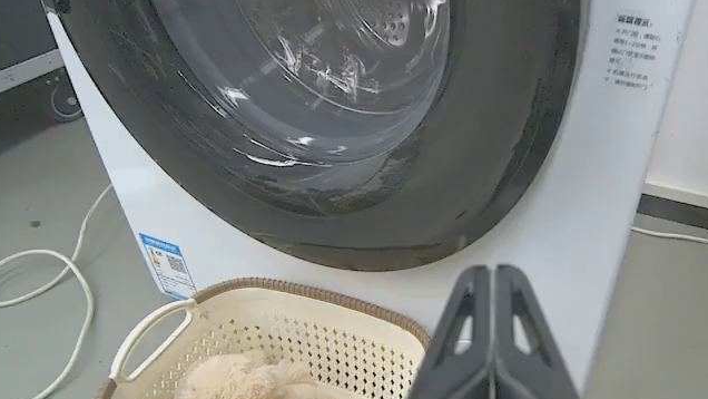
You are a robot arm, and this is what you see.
less depth (the spot at [43, 295] vs the spot at [616, 196])	the spot at [616, 196]
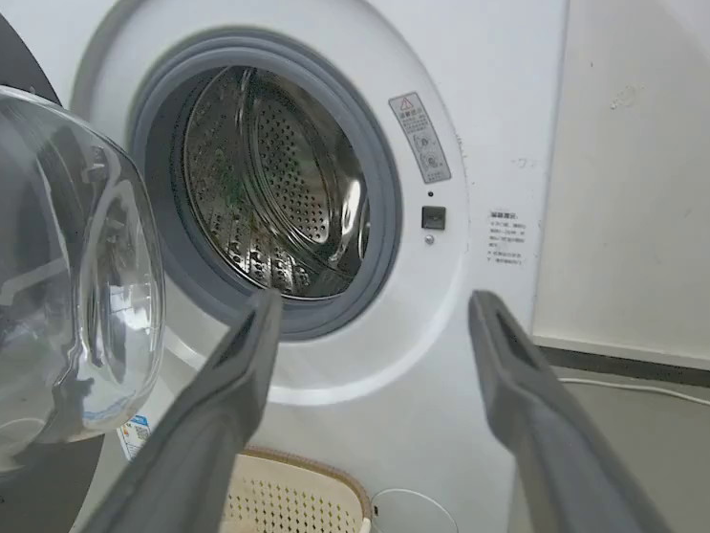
less depth (the spot at [376, 504] vs the spot at [325, 262])	the spot at [376, 504]
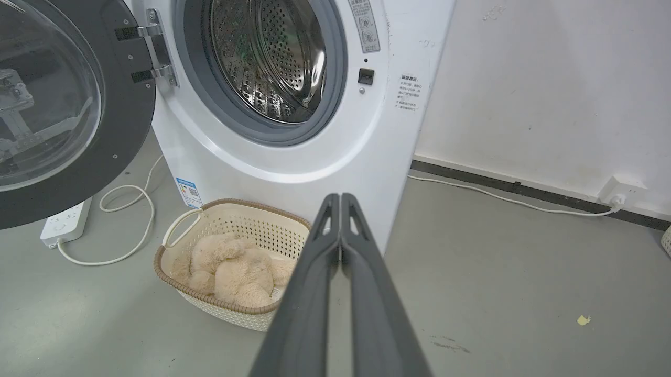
less depth (the spot at [280, 173] vs the spot at [418, 45])	the spot at [418, 45]
